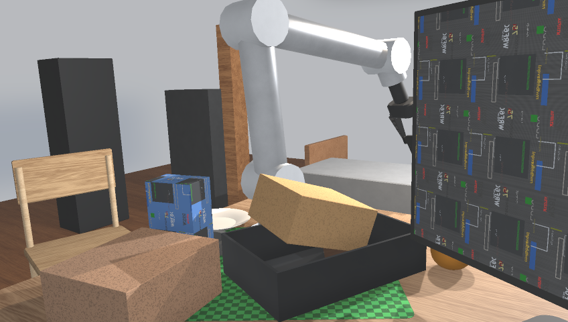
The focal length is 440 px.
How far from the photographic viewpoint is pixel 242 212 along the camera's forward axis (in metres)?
1.107

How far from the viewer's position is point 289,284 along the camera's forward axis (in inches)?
24.87

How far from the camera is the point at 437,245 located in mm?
676

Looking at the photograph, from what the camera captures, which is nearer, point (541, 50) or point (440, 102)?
point (541, 50)

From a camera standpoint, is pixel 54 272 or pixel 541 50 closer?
pixel 541 50

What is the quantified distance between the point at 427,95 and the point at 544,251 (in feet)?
0.865

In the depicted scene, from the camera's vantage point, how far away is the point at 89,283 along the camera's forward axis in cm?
56.9

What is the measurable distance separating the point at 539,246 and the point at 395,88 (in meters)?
0.714

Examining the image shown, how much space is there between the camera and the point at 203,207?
2.614ft

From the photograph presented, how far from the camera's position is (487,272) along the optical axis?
1.950 ft

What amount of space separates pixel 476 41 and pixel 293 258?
0.494 m

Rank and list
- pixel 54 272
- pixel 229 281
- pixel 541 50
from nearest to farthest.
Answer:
pixel 541 50
pixel 54 272
pixel 229 281

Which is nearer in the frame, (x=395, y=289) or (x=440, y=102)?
(x=440, y=102)

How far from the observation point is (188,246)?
683 millimetres

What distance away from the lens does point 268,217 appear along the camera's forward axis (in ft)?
2.326

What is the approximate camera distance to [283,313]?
634 millimetres

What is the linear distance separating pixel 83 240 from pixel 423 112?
5.966 feet

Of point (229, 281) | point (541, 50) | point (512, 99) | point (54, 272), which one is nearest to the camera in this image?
point (541, 50)

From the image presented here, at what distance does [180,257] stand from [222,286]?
13.7 cm

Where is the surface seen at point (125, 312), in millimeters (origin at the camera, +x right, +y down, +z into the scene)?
(-195, 186, 546)

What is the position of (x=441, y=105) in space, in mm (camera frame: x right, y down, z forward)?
(226, -79, 634)

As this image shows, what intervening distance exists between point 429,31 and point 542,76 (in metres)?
0.189

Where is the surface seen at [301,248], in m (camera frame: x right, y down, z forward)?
(0.035, 0.173, 0.878)
